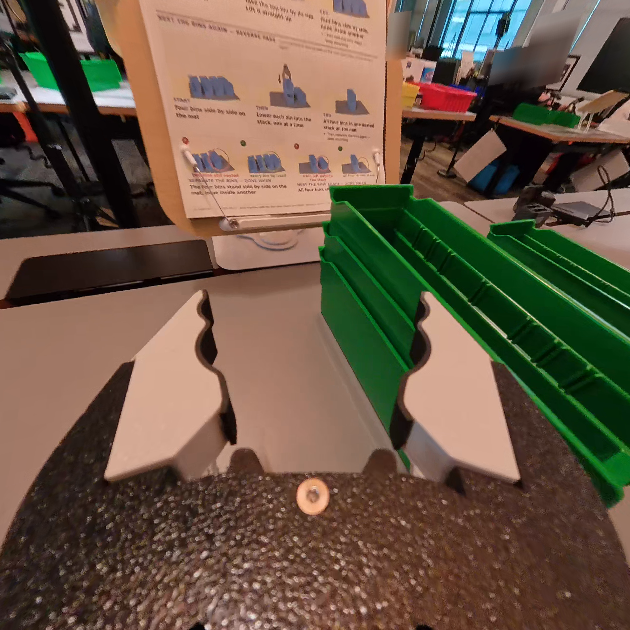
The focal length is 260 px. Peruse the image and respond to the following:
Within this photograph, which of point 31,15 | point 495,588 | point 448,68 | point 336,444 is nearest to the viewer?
point 495,588

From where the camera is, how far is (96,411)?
0.229 ft

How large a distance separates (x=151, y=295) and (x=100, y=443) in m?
0.36

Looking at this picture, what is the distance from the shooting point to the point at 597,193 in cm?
99.7

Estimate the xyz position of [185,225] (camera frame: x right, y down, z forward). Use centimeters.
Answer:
(-15.8, -10.9, 32.2)

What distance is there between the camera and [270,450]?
0.814 ft

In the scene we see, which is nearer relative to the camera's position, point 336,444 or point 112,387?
point 112,387

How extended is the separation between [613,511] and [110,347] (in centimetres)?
53.4

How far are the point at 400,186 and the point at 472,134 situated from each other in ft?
13.45

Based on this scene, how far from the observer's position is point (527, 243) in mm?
461

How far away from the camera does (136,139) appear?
1.30m

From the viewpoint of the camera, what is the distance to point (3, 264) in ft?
1.25

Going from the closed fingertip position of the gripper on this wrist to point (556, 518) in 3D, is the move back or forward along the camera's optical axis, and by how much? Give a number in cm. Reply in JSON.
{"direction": "back", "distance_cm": 10.2}

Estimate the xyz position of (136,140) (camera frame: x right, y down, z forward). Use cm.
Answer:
(-87.6, -85.8, 129.8)

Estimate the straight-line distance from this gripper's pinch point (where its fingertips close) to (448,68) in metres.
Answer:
6.64

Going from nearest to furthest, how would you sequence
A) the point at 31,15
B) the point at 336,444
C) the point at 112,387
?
the point at 112,387
the point at 336,444
the point at 31,15

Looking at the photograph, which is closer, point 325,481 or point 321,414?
point 325,481

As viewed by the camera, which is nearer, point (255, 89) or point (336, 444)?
point (336, 444)

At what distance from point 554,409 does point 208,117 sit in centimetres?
42.4

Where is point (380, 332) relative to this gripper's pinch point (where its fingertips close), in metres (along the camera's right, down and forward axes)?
(0.055, 0.029, 0.070)

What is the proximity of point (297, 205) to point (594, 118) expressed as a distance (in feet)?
15.07

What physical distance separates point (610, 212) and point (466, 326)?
1.17 m

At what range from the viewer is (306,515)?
0.05 metres

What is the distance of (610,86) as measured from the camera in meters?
4.59

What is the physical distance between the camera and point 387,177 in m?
0.41

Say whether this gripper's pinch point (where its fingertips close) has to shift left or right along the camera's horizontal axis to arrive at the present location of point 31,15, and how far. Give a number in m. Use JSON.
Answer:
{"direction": "left", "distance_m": 0.448}

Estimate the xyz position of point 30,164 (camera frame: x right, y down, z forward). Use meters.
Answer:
(-2.435, -1.289, 2.264)
